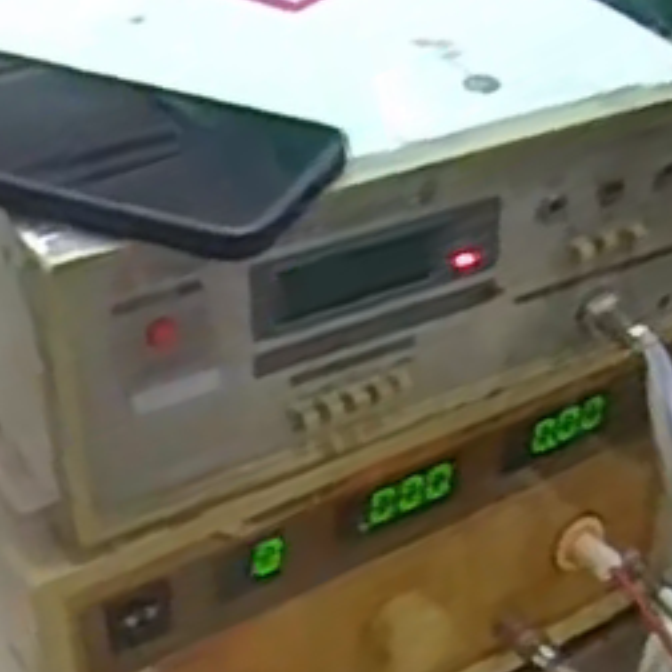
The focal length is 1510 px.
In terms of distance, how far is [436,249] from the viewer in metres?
0.523

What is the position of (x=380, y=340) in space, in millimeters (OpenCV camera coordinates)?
(16, 1, 532)

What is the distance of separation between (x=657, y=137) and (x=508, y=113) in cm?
5.9

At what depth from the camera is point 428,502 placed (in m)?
0.608

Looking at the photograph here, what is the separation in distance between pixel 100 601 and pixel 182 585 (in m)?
0.033

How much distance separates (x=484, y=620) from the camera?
0.677m

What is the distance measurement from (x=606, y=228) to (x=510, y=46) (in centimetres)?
7.9

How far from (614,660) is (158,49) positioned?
38.4cm

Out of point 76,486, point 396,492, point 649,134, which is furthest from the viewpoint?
point 396,492

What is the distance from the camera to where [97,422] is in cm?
48.2

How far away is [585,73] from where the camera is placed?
1.811 feet

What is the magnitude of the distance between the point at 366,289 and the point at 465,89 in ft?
0.284

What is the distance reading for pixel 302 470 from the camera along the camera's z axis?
548 mm

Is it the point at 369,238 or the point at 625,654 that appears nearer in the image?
the point at 369,238

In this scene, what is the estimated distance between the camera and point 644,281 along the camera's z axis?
1.961ft

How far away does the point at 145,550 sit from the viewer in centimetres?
52.5

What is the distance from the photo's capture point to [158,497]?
20.16 inches

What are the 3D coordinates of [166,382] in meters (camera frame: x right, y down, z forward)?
(-0.053, 0.015, 0.487)

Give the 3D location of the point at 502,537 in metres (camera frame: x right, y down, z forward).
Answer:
(0.076, 0.092, 0.684)

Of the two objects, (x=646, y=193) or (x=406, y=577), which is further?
(x=406, y=577)

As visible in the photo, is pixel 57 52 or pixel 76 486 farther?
pixel 57 52

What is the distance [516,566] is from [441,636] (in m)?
0.063

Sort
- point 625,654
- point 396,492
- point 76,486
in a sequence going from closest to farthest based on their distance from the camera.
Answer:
point 76,486
point 396,492
point 625,654
